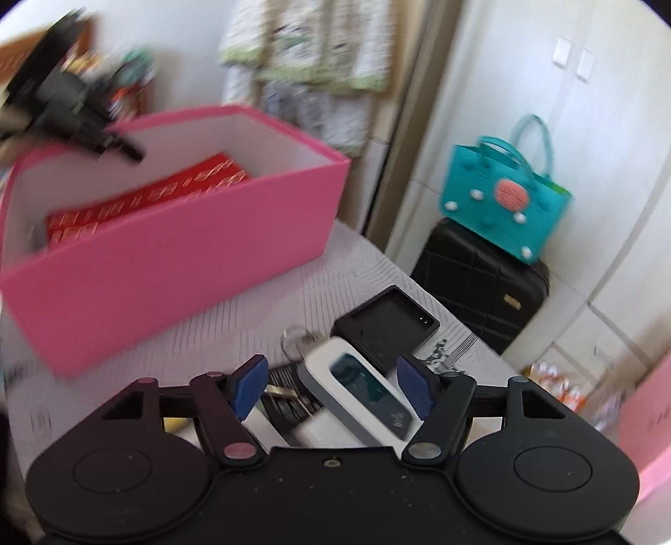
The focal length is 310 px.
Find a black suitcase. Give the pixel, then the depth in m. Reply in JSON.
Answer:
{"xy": [482, 281], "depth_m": 0.722}

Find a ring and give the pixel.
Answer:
[296,340]

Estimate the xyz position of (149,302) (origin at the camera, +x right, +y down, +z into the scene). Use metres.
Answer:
(-0.130, 0.008, 0.197)

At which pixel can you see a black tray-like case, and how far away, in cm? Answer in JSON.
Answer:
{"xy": [386, 327], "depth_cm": 26.8}

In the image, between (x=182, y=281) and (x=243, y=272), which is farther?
(x=243, y=272)

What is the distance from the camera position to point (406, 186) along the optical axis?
1.045m

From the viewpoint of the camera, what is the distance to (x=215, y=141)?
1.134 ft

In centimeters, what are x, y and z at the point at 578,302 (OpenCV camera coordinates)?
(74.4, 3.4, 72.8)

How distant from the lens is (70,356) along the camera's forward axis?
163mm

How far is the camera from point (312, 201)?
0.252m

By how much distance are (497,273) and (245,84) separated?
3.044ft

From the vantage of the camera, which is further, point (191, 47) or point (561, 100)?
point (191, 47)

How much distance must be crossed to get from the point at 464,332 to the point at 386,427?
0.161m

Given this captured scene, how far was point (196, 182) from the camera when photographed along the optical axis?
0.342 m

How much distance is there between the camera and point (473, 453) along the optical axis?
53 mm

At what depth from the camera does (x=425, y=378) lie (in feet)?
0.327

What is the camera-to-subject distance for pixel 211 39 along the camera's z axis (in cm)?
102.7

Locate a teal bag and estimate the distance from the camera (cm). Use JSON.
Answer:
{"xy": [508, 201], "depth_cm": 62.4}

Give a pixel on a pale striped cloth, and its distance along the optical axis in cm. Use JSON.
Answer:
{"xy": [260, 319], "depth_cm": 26.0}

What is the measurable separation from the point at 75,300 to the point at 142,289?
0.050 m

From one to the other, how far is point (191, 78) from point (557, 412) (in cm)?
164.9
